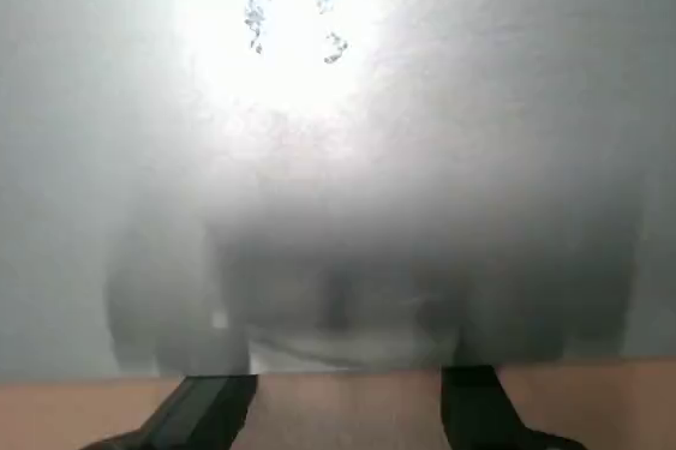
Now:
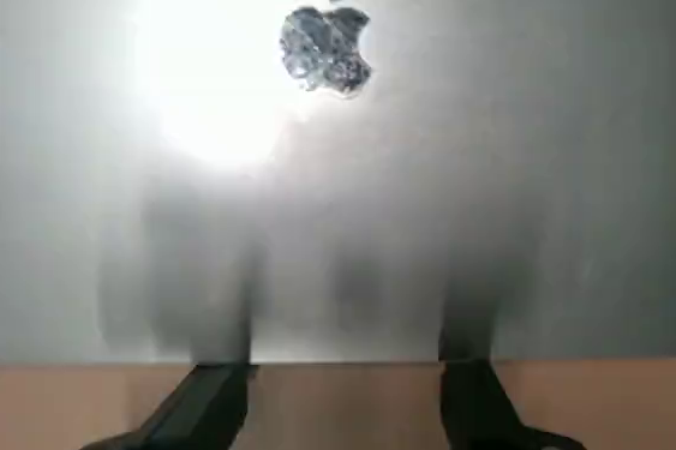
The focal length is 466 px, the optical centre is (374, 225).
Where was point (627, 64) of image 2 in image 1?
out of view
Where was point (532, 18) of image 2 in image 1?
out of view
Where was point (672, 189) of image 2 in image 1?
out of view
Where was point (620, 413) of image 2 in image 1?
out of view
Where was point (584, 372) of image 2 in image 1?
out of view
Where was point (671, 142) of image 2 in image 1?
out of view
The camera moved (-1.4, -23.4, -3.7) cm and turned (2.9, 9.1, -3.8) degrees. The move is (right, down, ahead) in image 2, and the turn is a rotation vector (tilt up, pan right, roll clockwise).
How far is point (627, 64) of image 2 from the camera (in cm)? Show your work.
Same point in image 1: out of view, so can't triangulate
Depth ~ 16.6 cm
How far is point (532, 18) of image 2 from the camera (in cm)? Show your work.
Same point in image 1: out of view, so can't triangulate
Depth ~ 16.0 cm
